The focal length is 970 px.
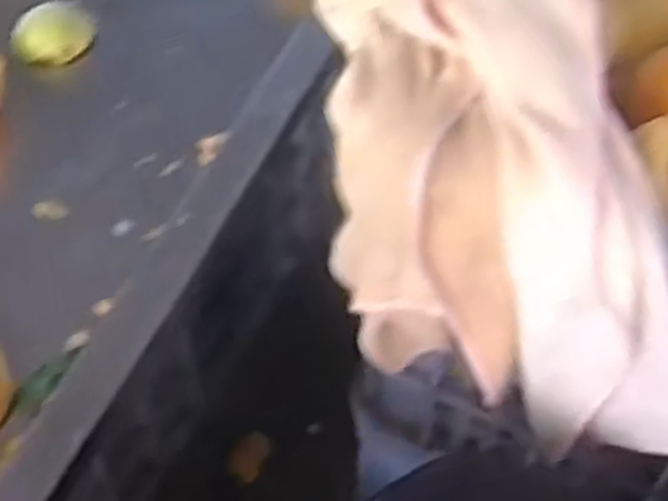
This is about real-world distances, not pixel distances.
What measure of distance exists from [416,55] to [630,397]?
165mm

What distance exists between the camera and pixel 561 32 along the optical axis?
395mm

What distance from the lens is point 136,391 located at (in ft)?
2.550

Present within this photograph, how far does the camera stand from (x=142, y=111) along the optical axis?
0.608 metres

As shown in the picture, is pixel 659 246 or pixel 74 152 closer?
pixel 659 246

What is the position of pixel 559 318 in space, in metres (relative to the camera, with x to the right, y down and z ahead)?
(0.089, 0.027, 0.392)

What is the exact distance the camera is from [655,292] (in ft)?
1.202

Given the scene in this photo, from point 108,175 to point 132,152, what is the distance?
0.071 ft

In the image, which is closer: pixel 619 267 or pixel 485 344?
pixel 619 267

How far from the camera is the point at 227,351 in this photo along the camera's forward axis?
86.1cm

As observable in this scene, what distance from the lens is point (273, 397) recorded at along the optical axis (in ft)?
2.957

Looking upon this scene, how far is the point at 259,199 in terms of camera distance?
2.767 ft

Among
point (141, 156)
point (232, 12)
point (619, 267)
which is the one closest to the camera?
point (619, 267)

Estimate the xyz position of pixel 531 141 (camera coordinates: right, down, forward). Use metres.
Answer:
(0.074, -0.041, 0.370)

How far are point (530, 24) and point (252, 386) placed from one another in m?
0.559

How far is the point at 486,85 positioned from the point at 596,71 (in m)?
0.042

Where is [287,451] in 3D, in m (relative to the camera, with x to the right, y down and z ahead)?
(-0.043, 0.187, 0.911)

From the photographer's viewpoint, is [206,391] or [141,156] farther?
[206,391]

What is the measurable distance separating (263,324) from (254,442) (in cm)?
10.8

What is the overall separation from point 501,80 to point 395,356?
16.3 centimetres

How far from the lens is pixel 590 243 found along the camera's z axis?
0.361m

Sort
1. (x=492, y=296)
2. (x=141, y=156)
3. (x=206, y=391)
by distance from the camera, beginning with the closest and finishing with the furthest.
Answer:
1. (x=492, y=296)
2. (x=141, y=156)
3. (x=206, y=391)

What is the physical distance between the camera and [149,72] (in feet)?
2.048
